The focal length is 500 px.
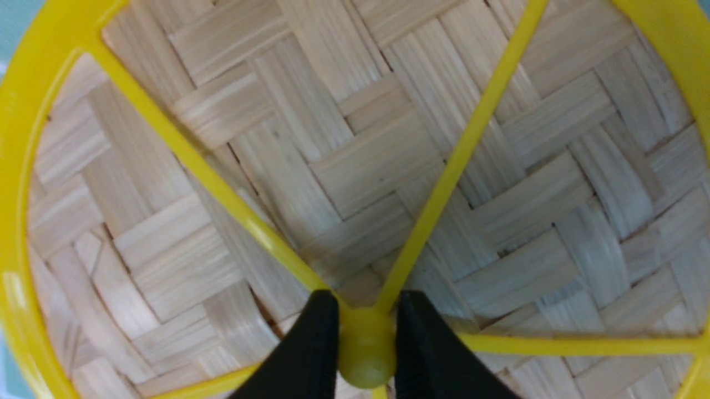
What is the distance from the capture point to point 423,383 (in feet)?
0.274

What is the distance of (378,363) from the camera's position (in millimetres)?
106

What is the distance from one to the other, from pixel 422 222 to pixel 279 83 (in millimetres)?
47

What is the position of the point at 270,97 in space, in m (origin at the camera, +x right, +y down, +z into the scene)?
(-0.020, -0.025, 0.118)

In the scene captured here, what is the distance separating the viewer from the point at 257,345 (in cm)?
12.5

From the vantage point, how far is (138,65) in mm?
120

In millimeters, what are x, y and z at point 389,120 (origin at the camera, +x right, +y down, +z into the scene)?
(8, -20, 117)

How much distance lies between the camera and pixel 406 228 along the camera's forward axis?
0.398ft

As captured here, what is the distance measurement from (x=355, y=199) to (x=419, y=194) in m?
0.015

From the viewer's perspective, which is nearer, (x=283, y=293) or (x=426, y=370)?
(x=426, y=370)

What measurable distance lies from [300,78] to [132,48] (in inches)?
1.61

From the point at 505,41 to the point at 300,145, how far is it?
2.11 inches

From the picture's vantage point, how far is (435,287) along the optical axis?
12.6 centimetres

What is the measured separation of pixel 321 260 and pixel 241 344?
29mm

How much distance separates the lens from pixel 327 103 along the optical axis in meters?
0.117

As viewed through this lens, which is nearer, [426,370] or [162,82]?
[426,370]

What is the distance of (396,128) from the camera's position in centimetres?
11.8

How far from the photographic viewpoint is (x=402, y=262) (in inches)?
4.76

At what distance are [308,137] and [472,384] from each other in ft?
0.220

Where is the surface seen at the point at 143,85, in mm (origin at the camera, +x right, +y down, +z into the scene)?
(-51, -29, 120)
